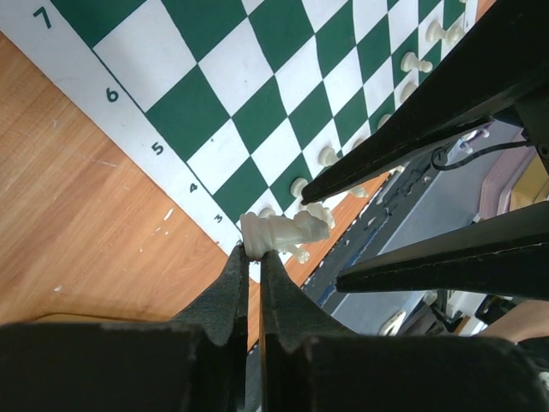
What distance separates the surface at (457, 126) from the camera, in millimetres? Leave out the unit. 98
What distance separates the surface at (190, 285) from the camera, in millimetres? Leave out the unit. 263
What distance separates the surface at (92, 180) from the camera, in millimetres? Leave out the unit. 174
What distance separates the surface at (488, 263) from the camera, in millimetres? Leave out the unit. 91
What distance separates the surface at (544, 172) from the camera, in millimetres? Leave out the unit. 719
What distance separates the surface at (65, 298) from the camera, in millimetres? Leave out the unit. 194
